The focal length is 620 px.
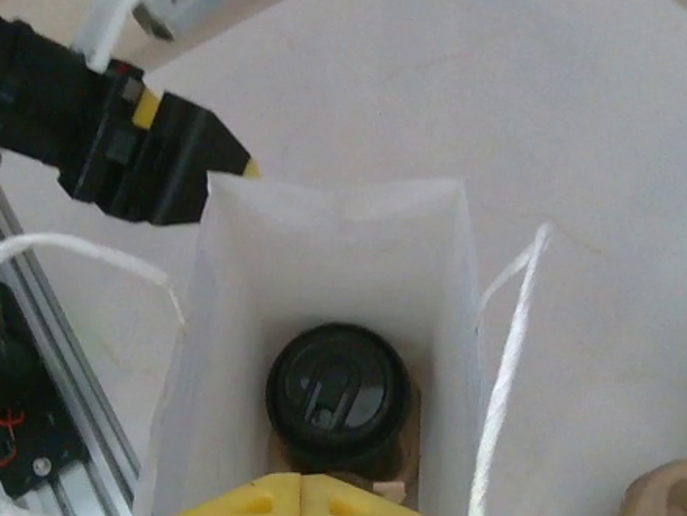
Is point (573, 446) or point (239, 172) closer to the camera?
point (239, 172)

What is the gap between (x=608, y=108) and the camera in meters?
0.623

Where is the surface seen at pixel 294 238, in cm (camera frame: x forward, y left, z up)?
(30.5, 2.5, 1.0)

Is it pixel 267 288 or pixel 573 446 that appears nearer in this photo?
pixel 267 288

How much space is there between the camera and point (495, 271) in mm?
543

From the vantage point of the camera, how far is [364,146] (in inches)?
24.39

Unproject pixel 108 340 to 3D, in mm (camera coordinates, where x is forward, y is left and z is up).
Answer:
(529, 209, -73)

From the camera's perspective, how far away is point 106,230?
23.05 inches

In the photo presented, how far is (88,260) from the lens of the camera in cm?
57.1

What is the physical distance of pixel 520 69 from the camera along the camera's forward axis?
0.656 m

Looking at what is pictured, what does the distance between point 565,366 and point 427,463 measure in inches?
6.13

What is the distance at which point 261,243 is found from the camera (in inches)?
12.32

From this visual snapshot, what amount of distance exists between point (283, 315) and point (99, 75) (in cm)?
18.1

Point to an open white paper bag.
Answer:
(447, 269)

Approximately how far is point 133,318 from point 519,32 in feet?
1.642

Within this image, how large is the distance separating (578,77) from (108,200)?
52.4 cm

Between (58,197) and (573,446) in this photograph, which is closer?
(573,446)

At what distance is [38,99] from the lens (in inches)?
10.37

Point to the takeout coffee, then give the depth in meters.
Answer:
[336, 393], 0.371 meters
